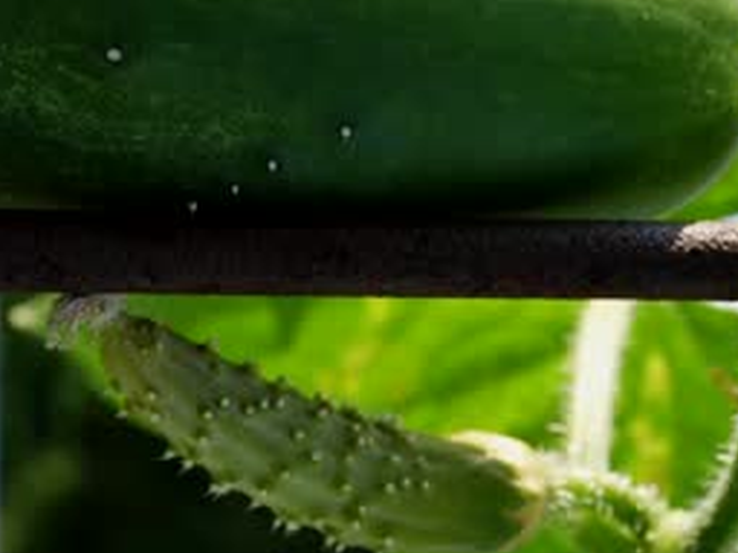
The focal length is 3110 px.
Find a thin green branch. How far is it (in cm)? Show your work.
Position in the image: (594, 380)
Edges: (583, 467), (606, 302)
Apparent size = √((606 - 583)² + (467 - 302)²) = 167 px
Physical size ≈ 2.2 cm
Depth = focal length · physical size / apparent size = 3110 · 2.2 / 167 = 41.0 cm
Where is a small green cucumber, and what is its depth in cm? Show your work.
Position in the image: (325, 450)
Edges: (105, 369), (533, 525)
Apparent size = √((533 - 105)² + (525 - 369)²) = 456 px
Physical size ≈ 5.0 cm
Depth = focal length · physical size / apparent size = 3110 · 5.0 / 456 = 34.1 cm
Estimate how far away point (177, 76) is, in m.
0.289
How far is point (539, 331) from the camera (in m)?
0.502
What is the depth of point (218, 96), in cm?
29.1
